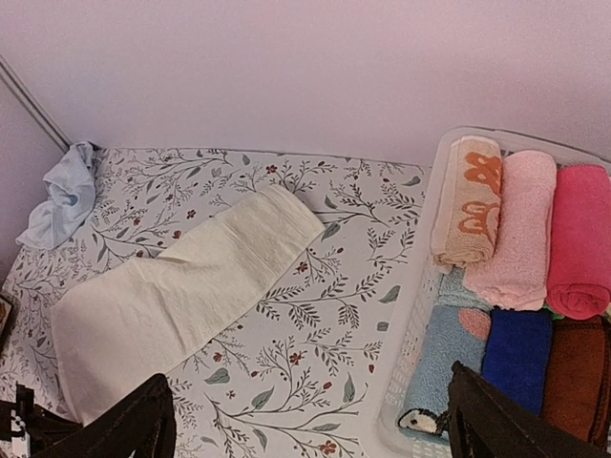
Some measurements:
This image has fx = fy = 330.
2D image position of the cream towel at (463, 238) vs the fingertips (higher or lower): Higher.
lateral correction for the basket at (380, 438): 52 millimeters right.
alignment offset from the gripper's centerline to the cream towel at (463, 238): 130 millimeters right, 28 millimeters down.
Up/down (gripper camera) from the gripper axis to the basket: Down.
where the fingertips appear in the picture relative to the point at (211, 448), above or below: Above.
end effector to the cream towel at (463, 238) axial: 160 millimeters.
